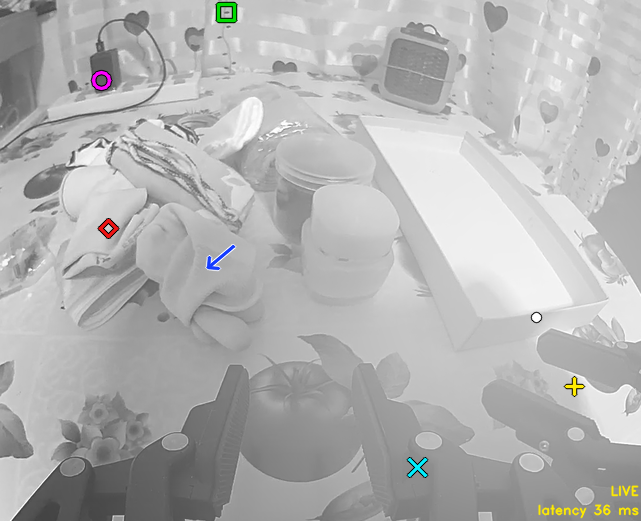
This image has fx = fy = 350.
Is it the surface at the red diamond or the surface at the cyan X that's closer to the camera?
the surface at the cyan X

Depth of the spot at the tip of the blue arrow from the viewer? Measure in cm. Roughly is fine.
17 centimeters

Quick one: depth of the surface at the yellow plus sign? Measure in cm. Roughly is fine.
19 centimeters

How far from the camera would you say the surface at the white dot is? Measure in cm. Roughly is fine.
19 centimeters

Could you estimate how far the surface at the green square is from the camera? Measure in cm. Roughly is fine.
47 centimeters

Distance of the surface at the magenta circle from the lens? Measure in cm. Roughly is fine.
42 centimeters

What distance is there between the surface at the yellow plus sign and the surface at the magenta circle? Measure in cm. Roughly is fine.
68 centimeters

